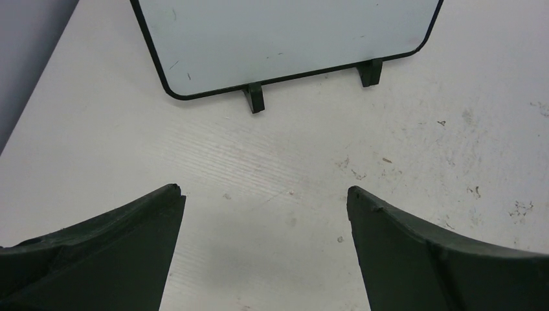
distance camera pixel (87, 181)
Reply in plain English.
Pixel (87, 181) has a depth from the camera of 28.7 centimetres.

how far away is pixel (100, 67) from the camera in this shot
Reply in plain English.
The camera sees pixel (100, 67) at a depth of 30.2 centimetres.

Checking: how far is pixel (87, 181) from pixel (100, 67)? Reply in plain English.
From pixel (87, 181) to pixel (100, 67) it is 12.3 centimetres.

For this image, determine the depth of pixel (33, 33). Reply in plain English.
The camera sees pixel (33, 33) at a depth of 28.8 centimetres.

